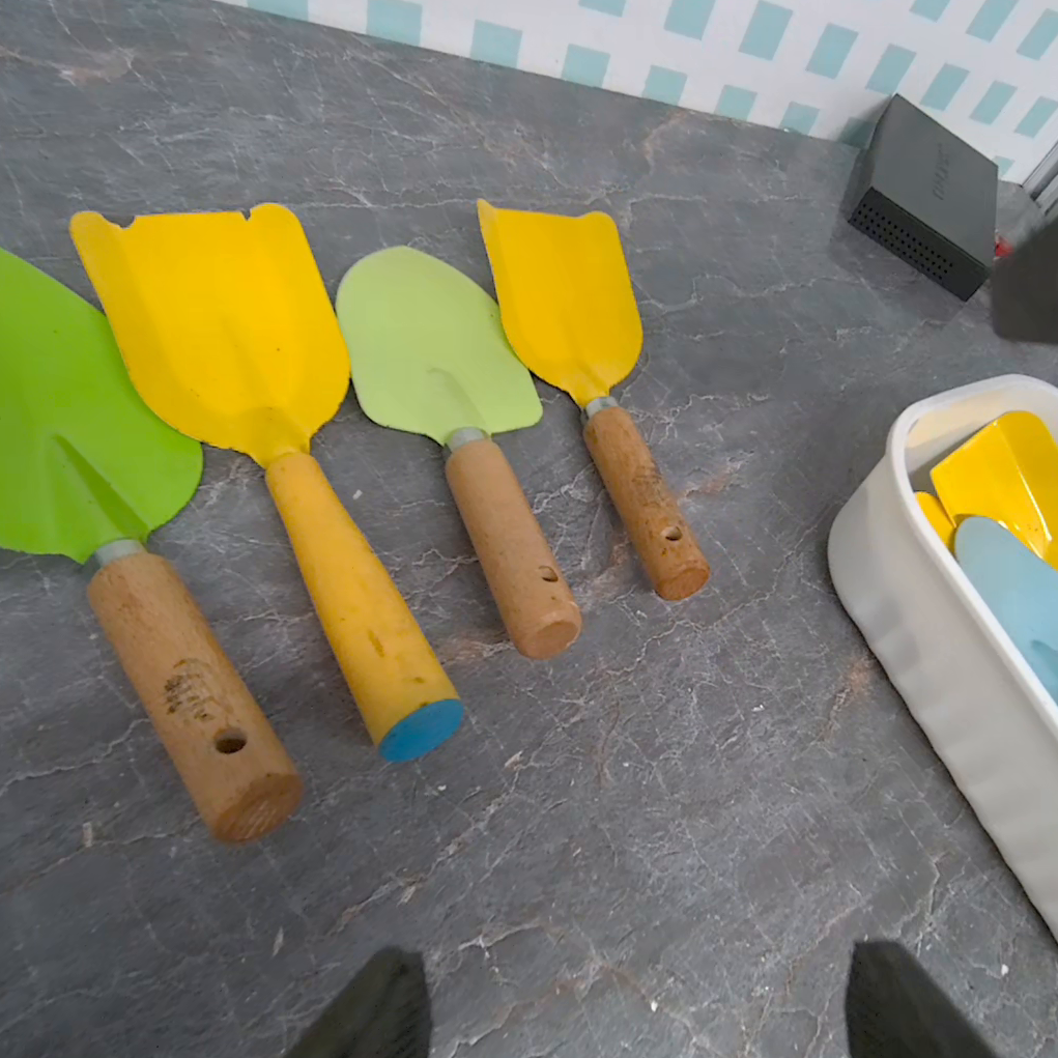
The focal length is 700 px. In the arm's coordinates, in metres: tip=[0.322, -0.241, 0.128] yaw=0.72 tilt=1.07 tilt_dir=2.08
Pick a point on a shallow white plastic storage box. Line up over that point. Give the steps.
Shallow white plastic storage box: at (969, 704)
Going straight down, the gripper lands at: (475, 1024)
Offset right in the picture: about 0.167 m
Offset up in the picture: about 0.098 m
Picture right, in the arm's axes = (cos(yaw), sin(yaw)) = (cos(0.72), sin(0.72)) = (0.752, 0.659)
Picture up, in the arm's axes = (-sin(yaw), cos(yaw)) = (-0.659, 0.752)
Move = offset right * picture right + offset up * picture up = 0.167 * (0.752, 0.659) + 0.098 * (-0.659, 0.752) = (0.061, 0.184) m
Target = tip + move = (0.322, -0.241) + (0.061, 0.184) = (0.383, -0.057) m
Length of the move = sqrt(0.061^2 + 0.184^2) = 0.194 m
Already lined up (within 0.02 m)? 0.194 >= 0.02, so no
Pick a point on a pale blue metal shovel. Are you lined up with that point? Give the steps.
Pale blue metal shovel: at (1034, 618)
Going straight down, the gripper lands at: (475, 1024)
Offset right in the picture: about 0.239 m
Offset up in the picture: about 0.156 m
Picture right, in the arm's axes = (cos(yaw), sin(yaw)) = (cos(0.72), sin(0.72)) = (0.752, 0.659)
Picture up, in the arm's axes = (-sin(yaw), cos(yaw)) = (-0.659, 0.752)
Move = offset right * picture right + offset up * picture up = 0.239 * (0.752, 0.659) + 0.156 * (-0.659, 0.752) = (0.077, 0.275) m
Target = tip + move = (0.322, -0.241) + (0.077, 0.275) = (0.399, 0.034) m
Length of the move = sqrt(0.077^2 + 0.275^2) = 0.286 m
Lined up (within 0.02 m)? 0.286 >= 0.02, so no
